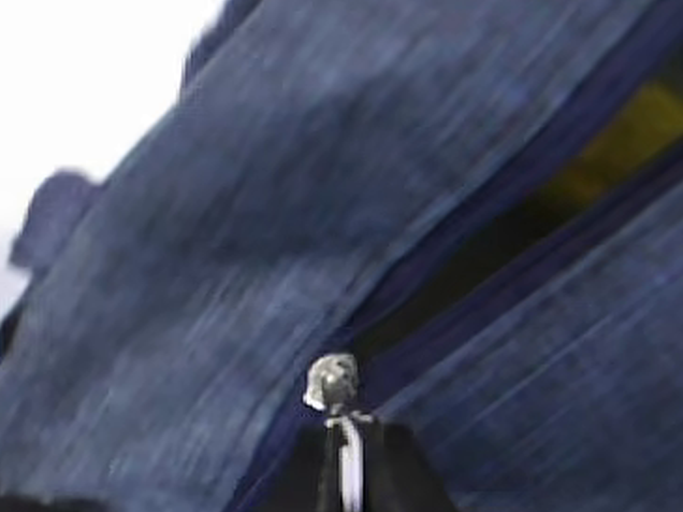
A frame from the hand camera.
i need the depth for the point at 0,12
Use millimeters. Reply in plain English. The depth of the point at 0,12 is 350 mm.
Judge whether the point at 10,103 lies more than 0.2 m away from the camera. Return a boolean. True
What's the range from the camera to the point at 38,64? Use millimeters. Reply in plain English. From the lens, the point at 38,64 is about 348 mm away.
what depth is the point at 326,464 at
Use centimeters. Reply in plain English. The z-distance from the camera to the point at 326,464 is 10.2 cm.
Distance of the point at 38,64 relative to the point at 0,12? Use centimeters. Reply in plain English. The estimated distance from the point at 38,64 to the point at 0,12 is 2.4 cm.
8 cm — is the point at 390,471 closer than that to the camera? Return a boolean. False
